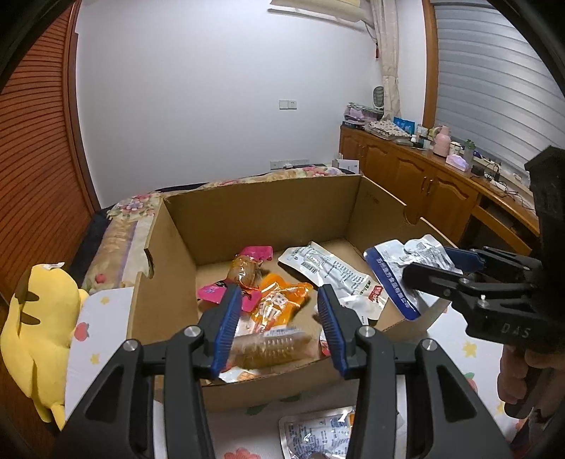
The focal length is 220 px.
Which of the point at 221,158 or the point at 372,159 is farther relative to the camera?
the point at 221,158

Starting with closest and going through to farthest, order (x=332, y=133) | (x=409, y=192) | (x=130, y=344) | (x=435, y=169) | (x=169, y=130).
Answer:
(x=130, y=344)
(x=435, y=169)
(x=409, y=192)
(x=169, y=130)
(x=332, y=133)

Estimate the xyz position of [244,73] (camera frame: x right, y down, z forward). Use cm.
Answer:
(-30.5, -134.0, 143.1)

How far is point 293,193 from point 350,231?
0.441 ft

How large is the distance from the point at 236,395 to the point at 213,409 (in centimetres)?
6.0

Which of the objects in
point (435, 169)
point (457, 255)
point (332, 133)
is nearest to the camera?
point (457, 255)

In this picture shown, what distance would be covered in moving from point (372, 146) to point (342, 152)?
19.15 inches

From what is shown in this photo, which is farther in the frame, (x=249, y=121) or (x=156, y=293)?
(x=249, y=121)

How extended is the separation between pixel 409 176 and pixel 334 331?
1.612m

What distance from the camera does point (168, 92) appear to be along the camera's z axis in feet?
4.297

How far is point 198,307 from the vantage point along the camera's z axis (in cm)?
26.0

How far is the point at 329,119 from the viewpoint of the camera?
1.923m

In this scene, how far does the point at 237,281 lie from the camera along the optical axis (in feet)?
0.866

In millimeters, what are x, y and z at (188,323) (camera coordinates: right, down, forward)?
(-101, 98, 210)

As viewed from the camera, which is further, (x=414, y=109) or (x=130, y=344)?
(x=414, y=109)

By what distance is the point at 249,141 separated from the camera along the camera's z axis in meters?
1.825

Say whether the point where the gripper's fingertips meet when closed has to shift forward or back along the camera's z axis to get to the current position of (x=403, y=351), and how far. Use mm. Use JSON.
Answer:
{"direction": "back", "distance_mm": 65}

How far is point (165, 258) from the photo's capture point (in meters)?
0.205

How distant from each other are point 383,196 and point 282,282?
0.612ft

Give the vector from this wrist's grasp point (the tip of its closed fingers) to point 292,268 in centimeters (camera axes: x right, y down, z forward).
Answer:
(1.7, 1.6, 19.2)

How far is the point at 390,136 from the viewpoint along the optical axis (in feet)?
4.673

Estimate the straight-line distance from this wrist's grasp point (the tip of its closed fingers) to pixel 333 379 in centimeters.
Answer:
11.9

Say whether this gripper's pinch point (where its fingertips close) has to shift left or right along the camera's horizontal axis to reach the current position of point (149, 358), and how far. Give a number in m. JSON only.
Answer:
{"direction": "left", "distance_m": 0.052}

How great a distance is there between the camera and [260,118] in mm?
1728

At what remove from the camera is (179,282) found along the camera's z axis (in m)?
0.224

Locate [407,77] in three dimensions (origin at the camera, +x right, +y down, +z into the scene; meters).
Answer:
(1.160, -1.434, 1.331)

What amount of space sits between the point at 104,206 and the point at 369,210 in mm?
2304
